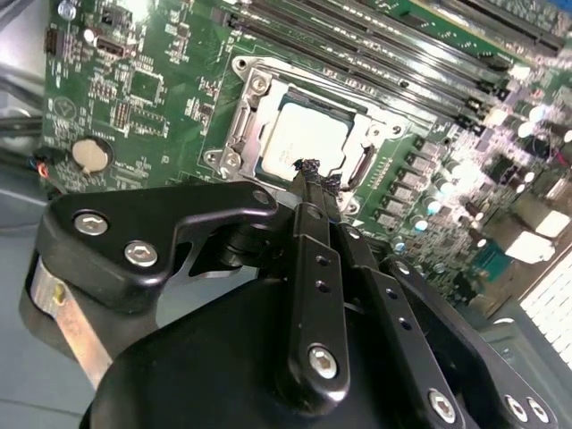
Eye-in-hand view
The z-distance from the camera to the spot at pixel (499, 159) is 21.3 cm.
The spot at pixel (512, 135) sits 20.6 cm from the camera.
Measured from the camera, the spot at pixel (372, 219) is 23.4 cm away.
